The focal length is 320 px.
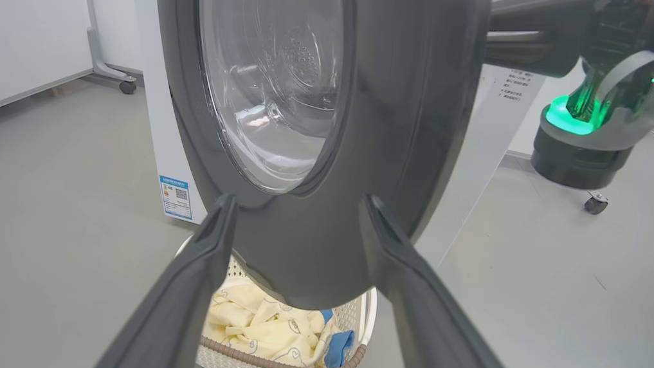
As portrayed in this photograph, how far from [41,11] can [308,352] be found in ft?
4.037

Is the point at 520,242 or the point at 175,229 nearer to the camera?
the point at 175,229

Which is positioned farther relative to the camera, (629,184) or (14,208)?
(629,184)

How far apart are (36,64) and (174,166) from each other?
0.798 metres

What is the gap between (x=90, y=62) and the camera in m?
1.097

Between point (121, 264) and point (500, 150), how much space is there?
67.9cm

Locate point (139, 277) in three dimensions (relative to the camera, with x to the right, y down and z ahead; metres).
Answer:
(-0.348, 0.175, 0.572)

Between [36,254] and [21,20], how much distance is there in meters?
0.755

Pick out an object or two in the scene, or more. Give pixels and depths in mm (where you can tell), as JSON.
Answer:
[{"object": "door", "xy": [401, 94]}, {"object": "clothes", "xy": [260, 328], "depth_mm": 442}]

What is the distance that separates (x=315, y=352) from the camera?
1.462ft

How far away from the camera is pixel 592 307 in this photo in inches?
28.79

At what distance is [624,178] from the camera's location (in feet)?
4.068

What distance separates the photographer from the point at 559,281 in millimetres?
777

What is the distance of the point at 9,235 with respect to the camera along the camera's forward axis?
580 mm

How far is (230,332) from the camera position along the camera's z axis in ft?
1.480

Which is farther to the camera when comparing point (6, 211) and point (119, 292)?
point (6, 211)

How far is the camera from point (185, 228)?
0.680 metres

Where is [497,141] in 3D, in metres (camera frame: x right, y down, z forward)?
(0.234, -0.060, 0.457)
